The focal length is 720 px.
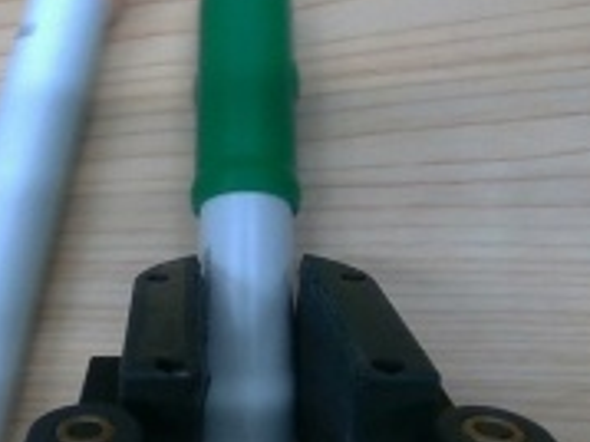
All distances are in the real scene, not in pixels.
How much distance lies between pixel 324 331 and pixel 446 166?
54 mm

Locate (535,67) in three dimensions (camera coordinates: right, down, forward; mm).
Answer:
(40, -26, 135)

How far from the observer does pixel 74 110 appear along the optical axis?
122 mm

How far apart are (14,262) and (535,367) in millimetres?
82

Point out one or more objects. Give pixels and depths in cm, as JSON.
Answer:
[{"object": "green-capped marker", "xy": [248, 77], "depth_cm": 10.1}]

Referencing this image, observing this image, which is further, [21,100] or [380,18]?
[380,18]

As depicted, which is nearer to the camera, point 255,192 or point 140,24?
point 255,192

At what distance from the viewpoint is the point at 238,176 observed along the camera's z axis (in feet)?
0.316

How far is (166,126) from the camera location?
130mm

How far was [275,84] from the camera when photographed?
0.337ft

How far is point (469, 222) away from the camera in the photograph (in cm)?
12.3

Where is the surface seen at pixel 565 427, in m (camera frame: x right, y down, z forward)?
(0.039, 0.030, 0.110)

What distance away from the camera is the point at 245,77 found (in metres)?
0.101

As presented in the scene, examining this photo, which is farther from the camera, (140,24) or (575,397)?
(140,24)

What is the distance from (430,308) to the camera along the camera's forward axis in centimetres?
11.7

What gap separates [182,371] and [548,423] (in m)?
0.064

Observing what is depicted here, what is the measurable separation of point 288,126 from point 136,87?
4.4 centimetres

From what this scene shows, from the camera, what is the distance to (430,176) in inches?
4.96
